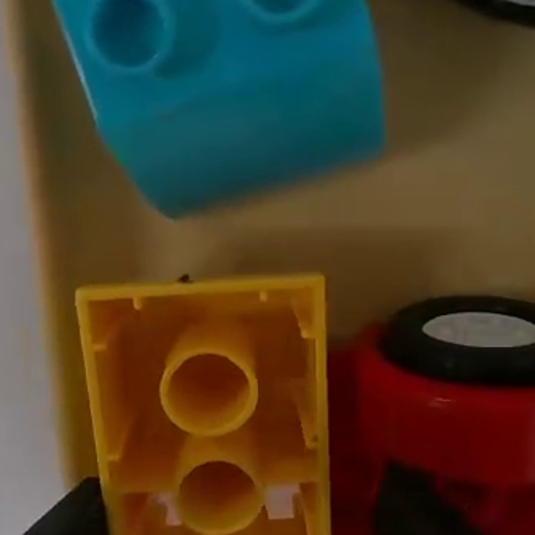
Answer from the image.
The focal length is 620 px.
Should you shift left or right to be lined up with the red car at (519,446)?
Right.
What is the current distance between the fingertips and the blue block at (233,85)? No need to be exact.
6 cm.
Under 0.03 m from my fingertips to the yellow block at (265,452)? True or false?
True.
